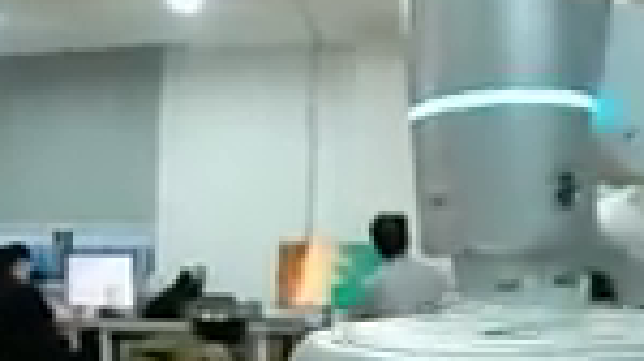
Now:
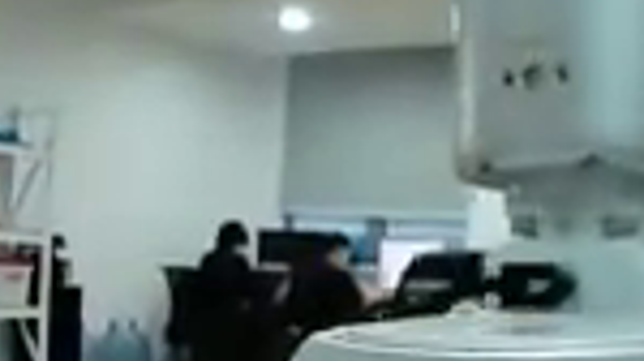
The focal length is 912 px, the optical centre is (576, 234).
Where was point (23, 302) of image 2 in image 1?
out of view
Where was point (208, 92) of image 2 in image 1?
out of view
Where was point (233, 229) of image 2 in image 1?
out of view
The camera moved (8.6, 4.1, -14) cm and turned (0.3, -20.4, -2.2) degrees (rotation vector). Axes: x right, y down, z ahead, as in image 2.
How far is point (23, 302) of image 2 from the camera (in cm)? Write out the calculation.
Same point in image 1: out of view, so can't triangulate
Estimated depth ≈ 439.8 cm
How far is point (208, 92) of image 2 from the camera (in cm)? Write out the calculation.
Same point in image 1: out of view, so can't triangulate
Estimated depth ≈ 573.6 cm
